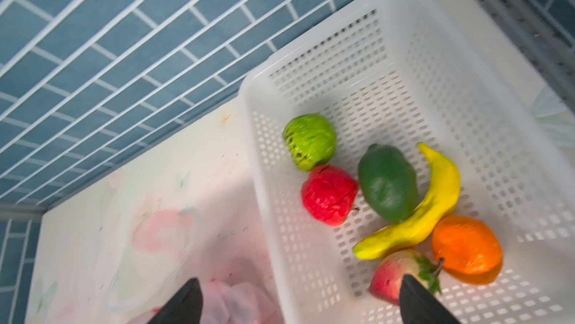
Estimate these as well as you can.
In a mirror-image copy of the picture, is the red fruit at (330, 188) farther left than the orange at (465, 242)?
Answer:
No
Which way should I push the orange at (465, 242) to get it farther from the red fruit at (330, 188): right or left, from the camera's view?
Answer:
Right
